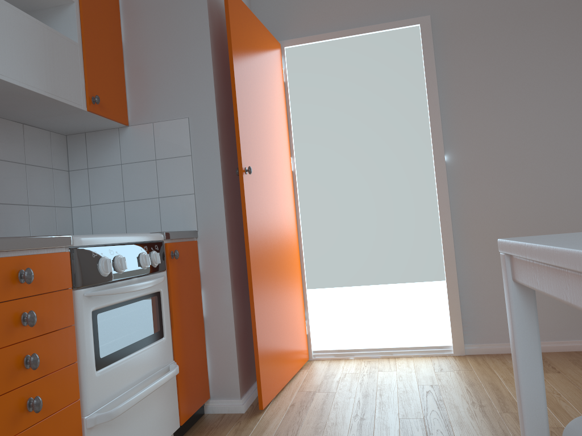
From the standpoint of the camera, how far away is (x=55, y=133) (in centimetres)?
250

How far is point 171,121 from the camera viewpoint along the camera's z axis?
8.05ft

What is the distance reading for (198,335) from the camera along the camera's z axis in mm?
2301

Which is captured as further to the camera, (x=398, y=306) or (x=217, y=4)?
(x=398, y=306)

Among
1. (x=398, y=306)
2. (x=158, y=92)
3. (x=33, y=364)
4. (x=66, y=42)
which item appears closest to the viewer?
(x=33, y=364)

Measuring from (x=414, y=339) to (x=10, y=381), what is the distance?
771cm

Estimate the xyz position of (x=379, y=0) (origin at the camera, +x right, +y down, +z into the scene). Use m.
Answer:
(0.65, -1.33, 3.16)

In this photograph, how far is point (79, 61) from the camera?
2156 mm

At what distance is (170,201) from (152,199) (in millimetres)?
97

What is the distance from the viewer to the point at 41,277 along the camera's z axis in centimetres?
132

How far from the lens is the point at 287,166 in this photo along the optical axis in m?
3.11

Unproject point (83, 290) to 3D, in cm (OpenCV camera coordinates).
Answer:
(-57, 23, 149)

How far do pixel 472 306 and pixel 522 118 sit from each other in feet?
3.77

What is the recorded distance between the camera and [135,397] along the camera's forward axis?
1.62 metres

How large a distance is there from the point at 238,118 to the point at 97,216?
2.85ft

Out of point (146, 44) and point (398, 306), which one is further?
point (398, 306)

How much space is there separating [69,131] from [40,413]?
1611mm

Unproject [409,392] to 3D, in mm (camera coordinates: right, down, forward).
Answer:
(640, 864, 2412)

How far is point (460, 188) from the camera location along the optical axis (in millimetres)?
3030

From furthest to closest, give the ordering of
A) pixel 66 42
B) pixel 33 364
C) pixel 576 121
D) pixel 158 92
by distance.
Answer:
pixel 576 121
pixel 158 92
pixel 66 42
pixel 33 364

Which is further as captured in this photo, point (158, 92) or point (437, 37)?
point (437, 37)

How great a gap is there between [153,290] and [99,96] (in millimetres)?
945

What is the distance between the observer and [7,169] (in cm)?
216
